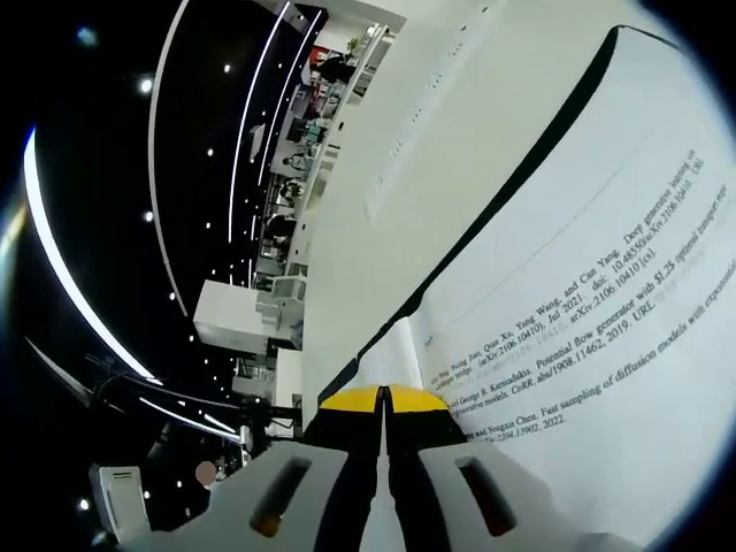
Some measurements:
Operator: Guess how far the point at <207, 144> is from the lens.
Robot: Approx. 2.82 m.
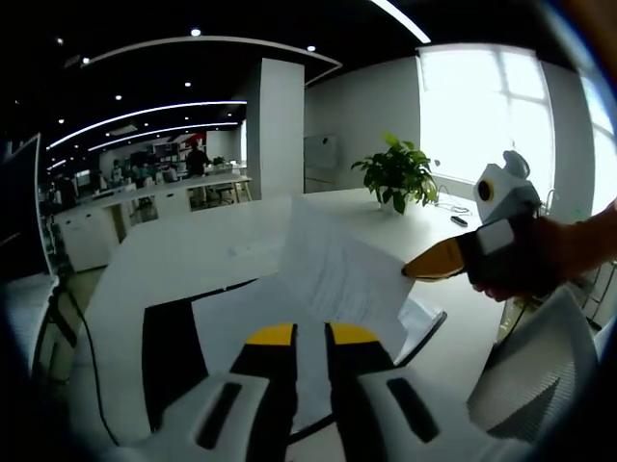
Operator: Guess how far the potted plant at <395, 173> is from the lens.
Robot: Approx. 0.79 m.
